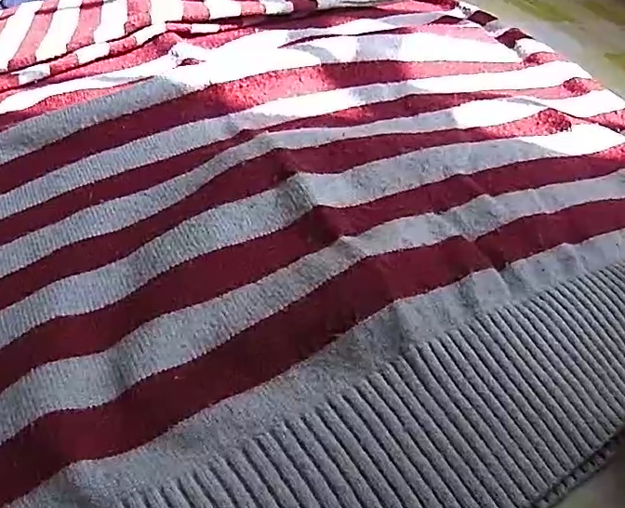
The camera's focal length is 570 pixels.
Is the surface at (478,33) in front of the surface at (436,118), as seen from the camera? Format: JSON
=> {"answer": false}
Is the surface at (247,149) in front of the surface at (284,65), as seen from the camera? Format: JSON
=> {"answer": true}
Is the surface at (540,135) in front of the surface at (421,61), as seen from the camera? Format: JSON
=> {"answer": true}
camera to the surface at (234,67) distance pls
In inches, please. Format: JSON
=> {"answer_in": 9.7}
